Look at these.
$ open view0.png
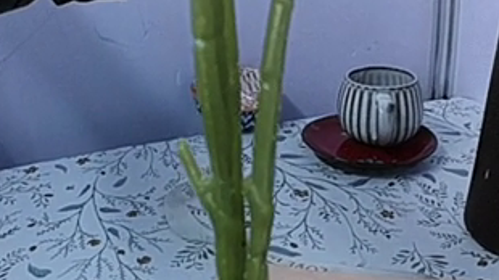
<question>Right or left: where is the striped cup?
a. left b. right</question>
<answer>b. right</answer>
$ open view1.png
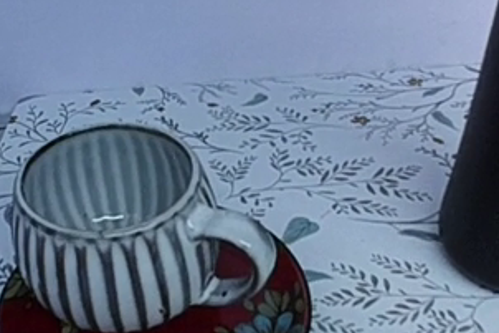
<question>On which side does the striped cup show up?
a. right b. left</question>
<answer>b. left</answer>
